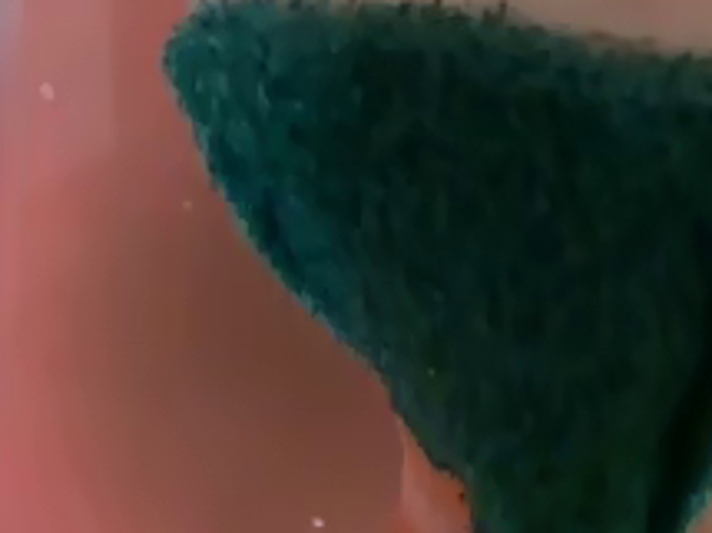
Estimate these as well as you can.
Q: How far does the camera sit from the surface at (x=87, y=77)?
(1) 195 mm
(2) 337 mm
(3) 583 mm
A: (2)
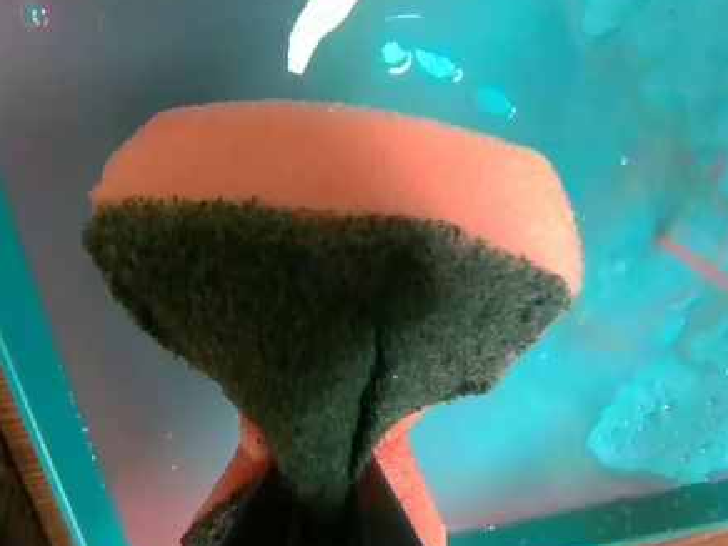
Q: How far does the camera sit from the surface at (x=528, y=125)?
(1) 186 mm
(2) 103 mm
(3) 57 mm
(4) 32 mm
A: (1)
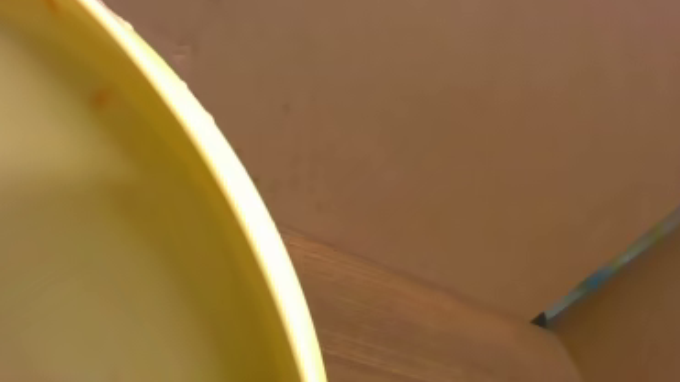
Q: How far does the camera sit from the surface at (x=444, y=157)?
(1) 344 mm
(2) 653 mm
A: (2)
